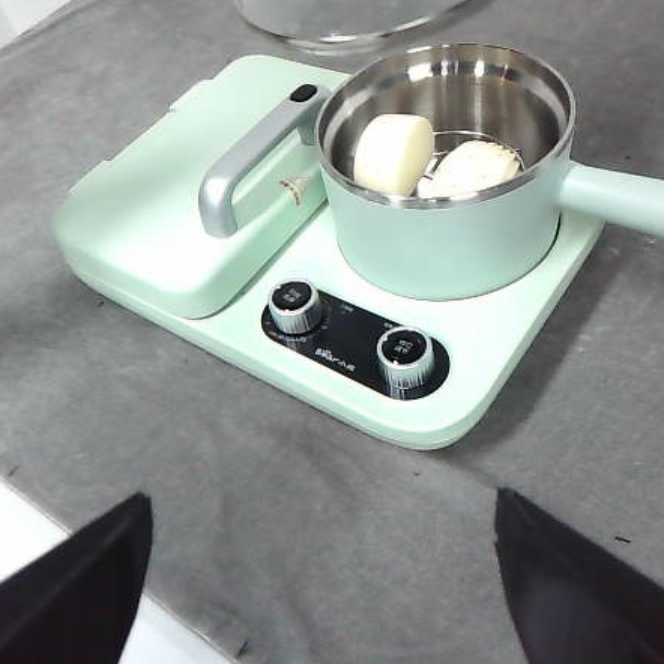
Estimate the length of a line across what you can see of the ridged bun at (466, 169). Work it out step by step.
Actual span: about 6.6 cm
Endpoints: (417, 191), (513, 149)
Apparent span = sqrt((513 - 417)^2 + (191 - 149)^2) = 105 px
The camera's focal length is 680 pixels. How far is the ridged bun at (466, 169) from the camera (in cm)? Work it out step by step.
Depth = focal length * actual span / apparent span = 680 * 6.6 / 105 = 42.7 cm
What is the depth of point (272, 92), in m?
0.564
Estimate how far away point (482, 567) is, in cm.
38.7
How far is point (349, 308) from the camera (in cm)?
45.0
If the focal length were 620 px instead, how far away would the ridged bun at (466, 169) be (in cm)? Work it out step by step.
Depth = focal length * actual span / apparent span = 620 * 6.6 / 105 = 39.0 cm
